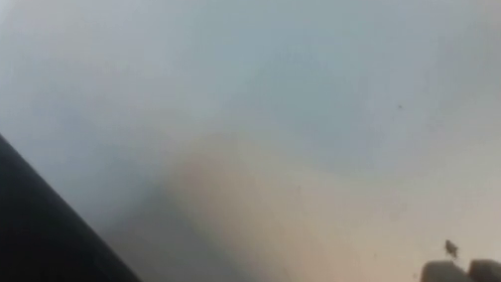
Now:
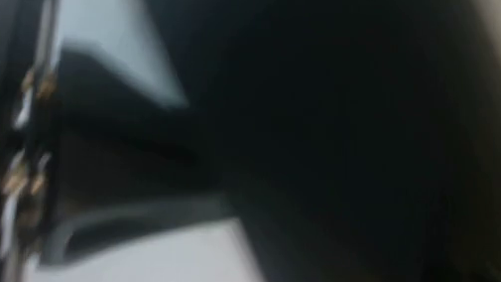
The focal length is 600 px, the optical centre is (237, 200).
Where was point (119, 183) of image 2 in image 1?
out of view
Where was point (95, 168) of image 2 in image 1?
out of view
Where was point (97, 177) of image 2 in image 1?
out of view
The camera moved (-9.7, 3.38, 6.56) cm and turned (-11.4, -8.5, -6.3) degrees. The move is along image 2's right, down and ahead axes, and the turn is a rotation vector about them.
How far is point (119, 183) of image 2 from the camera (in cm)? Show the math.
Same point in image 1: out of view, so can't triangulate
Depth by eye ~ 16.6 cm
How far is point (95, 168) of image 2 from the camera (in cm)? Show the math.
Same point in image 1: out of view, so can't triangulate
Depth by eye ~ 16.2 cm
